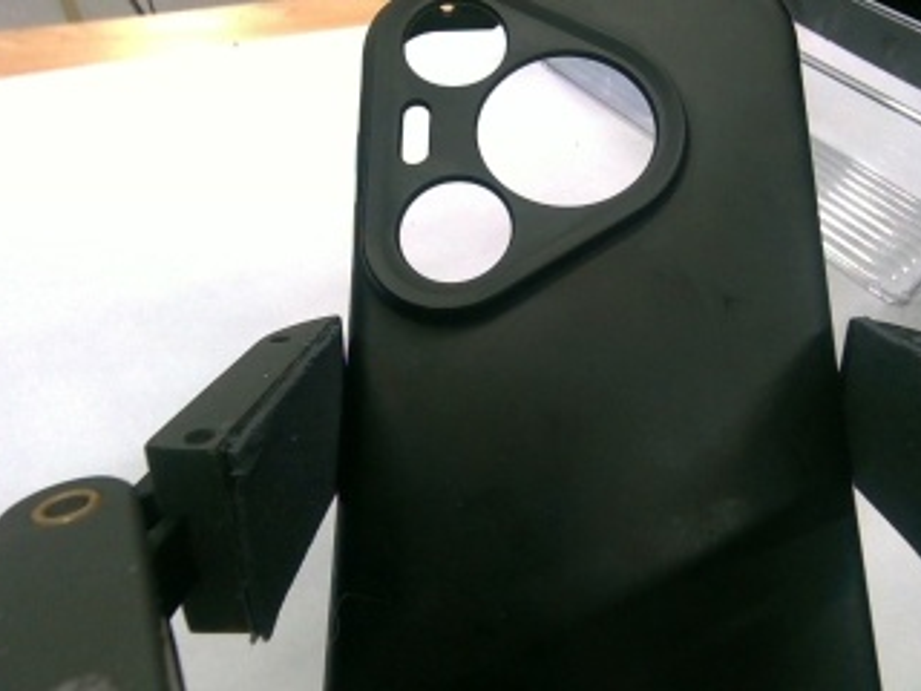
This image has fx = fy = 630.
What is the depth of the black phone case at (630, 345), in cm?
9.3
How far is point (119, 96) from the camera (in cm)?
30.1
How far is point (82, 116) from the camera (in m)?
0.286
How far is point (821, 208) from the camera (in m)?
0.314
